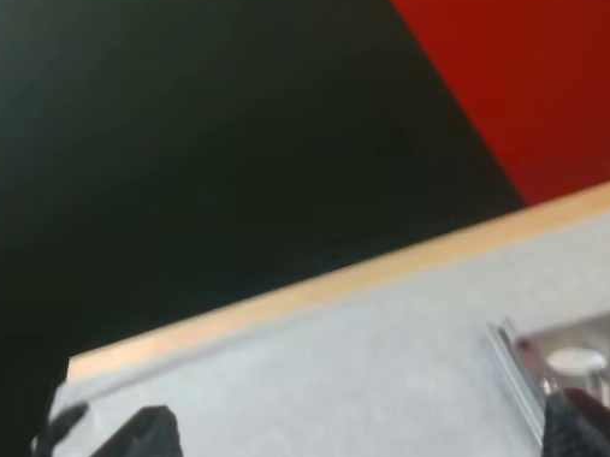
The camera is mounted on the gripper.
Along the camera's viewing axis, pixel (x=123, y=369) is 721mm out.
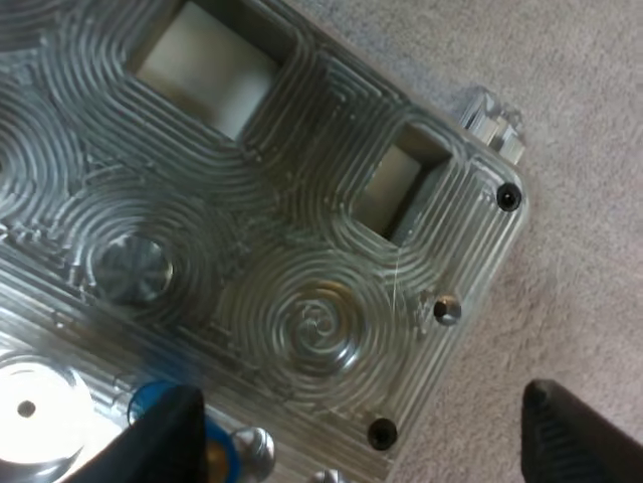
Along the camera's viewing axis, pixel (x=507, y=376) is 286mm out.
